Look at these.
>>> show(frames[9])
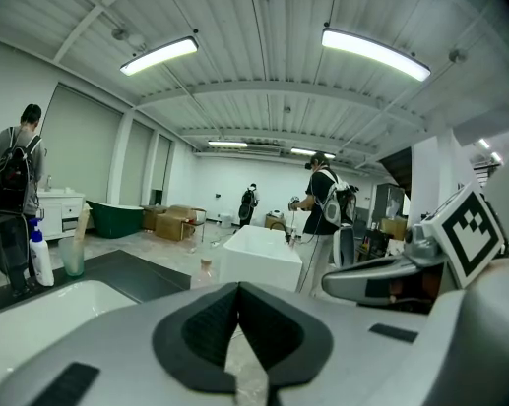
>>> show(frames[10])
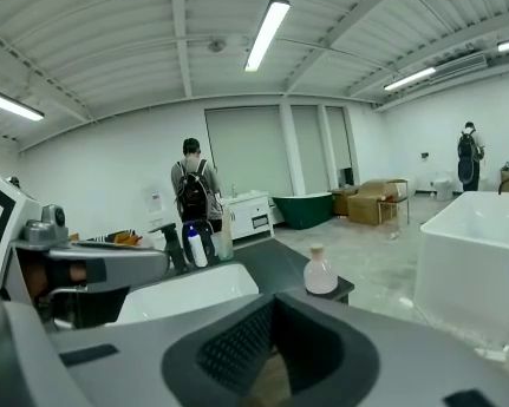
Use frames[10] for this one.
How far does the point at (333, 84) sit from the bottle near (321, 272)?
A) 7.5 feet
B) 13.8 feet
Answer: B)
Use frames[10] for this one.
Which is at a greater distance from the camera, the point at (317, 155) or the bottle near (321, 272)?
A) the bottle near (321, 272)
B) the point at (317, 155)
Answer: B)
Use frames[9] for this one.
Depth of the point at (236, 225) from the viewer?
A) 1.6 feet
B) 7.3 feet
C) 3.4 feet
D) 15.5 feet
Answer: D)
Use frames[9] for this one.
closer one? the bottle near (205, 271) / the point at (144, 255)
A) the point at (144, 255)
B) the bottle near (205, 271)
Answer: B)
